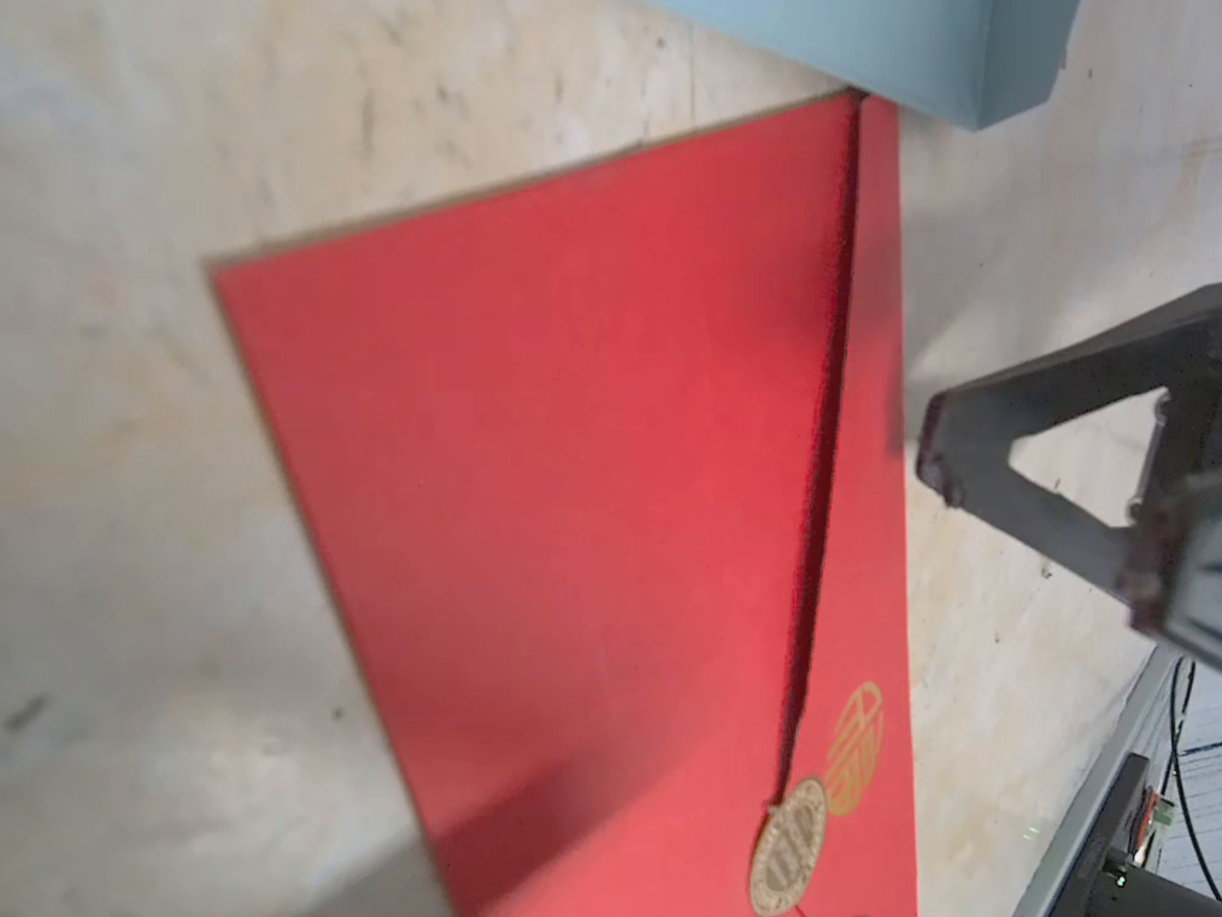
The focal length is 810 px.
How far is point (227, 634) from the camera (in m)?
0.064
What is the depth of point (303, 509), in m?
0.067
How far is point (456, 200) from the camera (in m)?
0.071
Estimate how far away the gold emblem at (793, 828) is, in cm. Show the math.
Physical size ≈ 2.4 cm
Endpoints: (771, 916), (806, 778)
Size in the image = √((806 − 771)² + (916 − 778)²) = 142 px
Depth = focal length × physical size / size in the image = 810 × 2.4 / 142 = 13.7 cm
